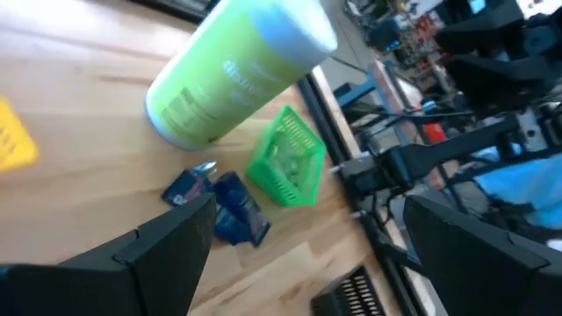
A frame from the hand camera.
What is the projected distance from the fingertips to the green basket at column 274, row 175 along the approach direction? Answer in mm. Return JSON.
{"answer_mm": 277}
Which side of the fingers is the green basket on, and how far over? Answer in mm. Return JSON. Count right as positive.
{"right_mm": -23}
